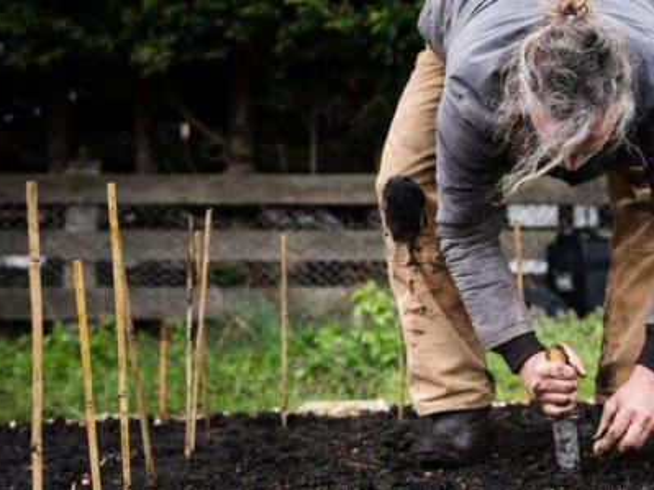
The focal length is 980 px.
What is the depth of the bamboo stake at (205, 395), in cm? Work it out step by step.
Edges: (202, 348), (206, 432)
Actual size ≈ 23.7 cm
Size in the image = sqrt((206 - 202)^2 + (432 - 348)^2) = 84 px
Distance = focal length * actual size / size in the image = 980 * 23.7 / 84 = 276.5 cm
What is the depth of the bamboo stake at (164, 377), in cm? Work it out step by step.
Edges: (164, 322), (161, 421)
Actual size ≈ 26.9 cm
Size in the image = sqrt((164 - 161)^2 + (421 - 322)^2) = 99 px
Distance = focal length * actual size / size in the image = 980 * 26.9 / 99 = 266.3 cm
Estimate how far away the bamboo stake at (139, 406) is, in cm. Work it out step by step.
Edges: (127, 303), (152, 487)
Actual size ≈ 39.7 cm
Size in the image = sqrt((152 - 127)^2 + (487 - 303)^2) = 186 px
Distance = focal length * actual size / size in the image = 980 * 39.7 / 186 = 209.2 cm
